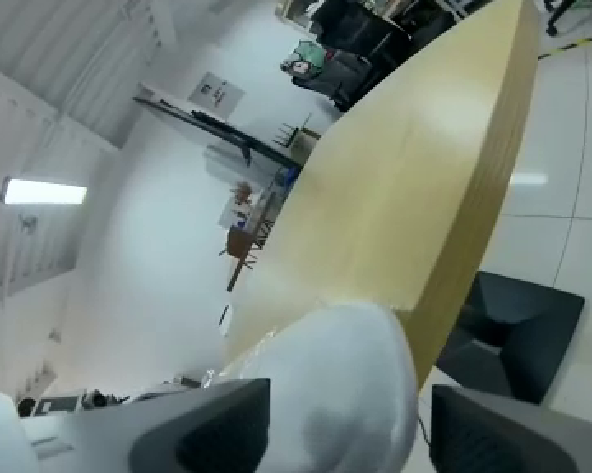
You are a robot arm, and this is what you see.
### What's the distance to the point at <411, 138> from the camera position (centimeters)? Digits only.
18

### Could you estimate how far the point at <277, 69> is from the camera (centimeters)? Digits only.
326

### Tell me the distance from the viewpoint to the point at <211, 217>. [centimeters] Digits only.
330

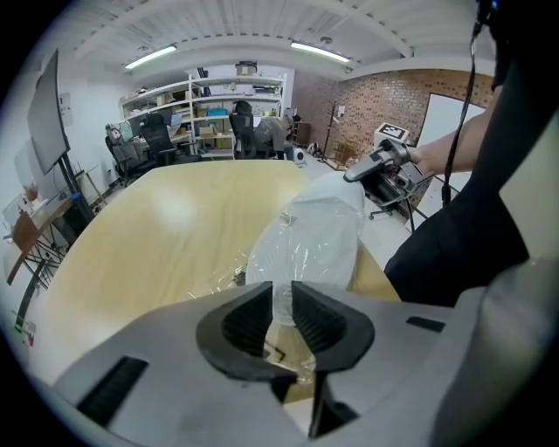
### What's the distance to the point at <314, 144> from the camera position (centimeters)? Digits only.
427

### Could you estimate how far the point at <234, 131> is from the camera (centimeters)? Digits only.
158

### Tell me the distance from the viewpoint to the point at <194, 277>. [centimeters] Digits only.
13

